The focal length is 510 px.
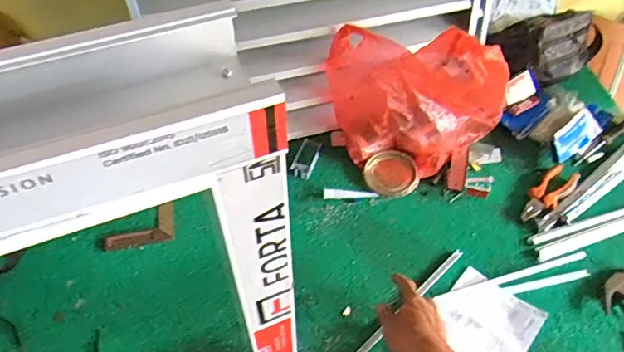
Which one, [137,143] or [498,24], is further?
[498,24]

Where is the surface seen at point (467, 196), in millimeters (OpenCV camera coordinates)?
(281, 37, 909)

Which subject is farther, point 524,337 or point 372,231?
point 372,231

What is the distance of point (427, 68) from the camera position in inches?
31.22

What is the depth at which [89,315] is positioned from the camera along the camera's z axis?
763 mm

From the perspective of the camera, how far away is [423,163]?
0.928 metres

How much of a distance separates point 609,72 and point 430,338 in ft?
3.683

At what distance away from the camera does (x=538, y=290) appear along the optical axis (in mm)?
794

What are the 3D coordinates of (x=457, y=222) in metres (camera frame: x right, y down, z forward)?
(0.256, 0.081, 0.884)

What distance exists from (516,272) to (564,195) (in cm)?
18.7

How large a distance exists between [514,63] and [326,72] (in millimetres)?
461

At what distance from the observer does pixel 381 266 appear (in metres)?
0.817

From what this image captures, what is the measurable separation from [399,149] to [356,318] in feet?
1.079

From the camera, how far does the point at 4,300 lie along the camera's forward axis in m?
0.784

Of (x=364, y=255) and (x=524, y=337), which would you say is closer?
(x=524, y=337)

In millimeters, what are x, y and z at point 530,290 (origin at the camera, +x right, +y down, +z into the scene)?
(351, 183, 800)

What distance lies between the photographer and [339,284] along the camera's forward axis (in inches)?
31.59

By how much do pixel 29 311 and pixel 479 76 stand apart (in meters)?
0.768

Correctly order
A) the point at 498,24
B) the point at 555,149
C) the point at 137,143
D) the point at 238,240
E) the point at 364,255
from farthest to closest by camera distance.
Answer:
the point at 498,24 > the point at 555,149 > the point at 364,255 > the point at 238,240 > the point at 137,143

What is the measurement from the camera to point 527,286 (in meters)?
0.803

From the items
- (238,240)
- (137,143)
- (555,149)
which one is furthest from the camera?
(555,149)

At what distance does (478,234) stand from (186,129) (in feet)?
2.432

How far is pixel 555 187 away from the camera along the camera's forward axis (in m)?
0.949
